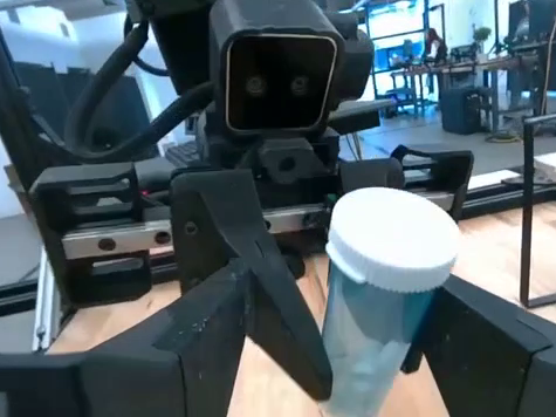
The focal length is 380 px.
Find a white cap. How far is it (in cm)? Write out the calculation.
Pixel: (391, 246)
Edge pixels: (330, 228), (456, 251)
Size in the image = √((456 - 330)² + (251 - 228)²) = 128 px
Real size ≈ 2.5 cm
Depth = focal length · real size / size in the image = 380 · 2.5 / 128 = 7.4 cm
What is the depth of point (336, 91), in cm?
17.6
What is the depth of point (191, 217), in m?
0.141
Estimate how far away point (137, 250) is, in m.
0.157
